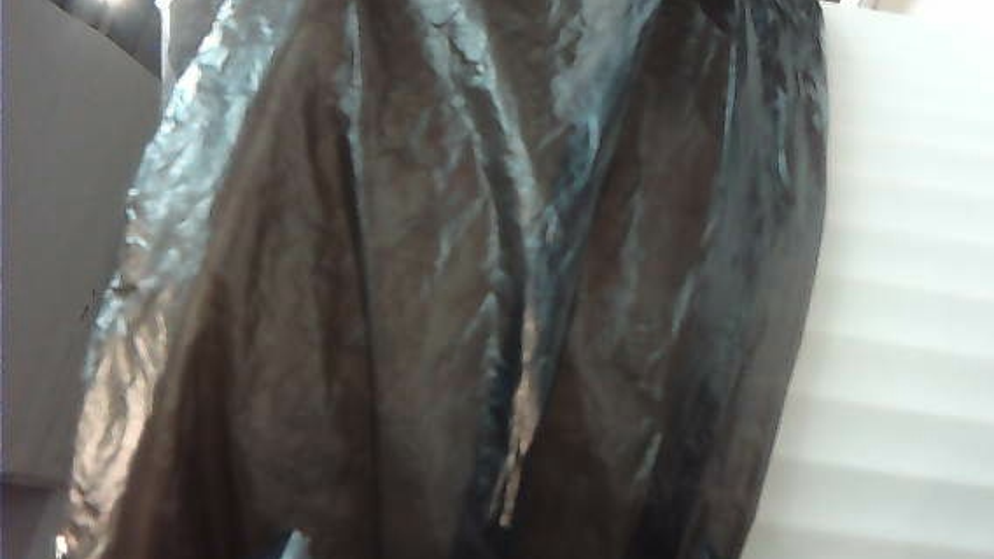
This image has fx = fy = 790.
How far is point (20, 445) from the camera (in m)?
2.306
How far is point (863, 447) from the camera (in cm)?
11.2
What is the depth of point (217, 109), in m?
0.109
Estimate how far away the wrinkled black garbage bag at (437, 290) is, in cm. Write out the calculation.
True size: about 9.2 cm
Edge pixels: (126, 242), (796, 347)
Size in the image = sqrt((796 - 126)^2 + (347 - 242)^2) = 678 px
Depth = focal length * true size / size in the image = 790 * 9.2 / 678 = 10.7 cm
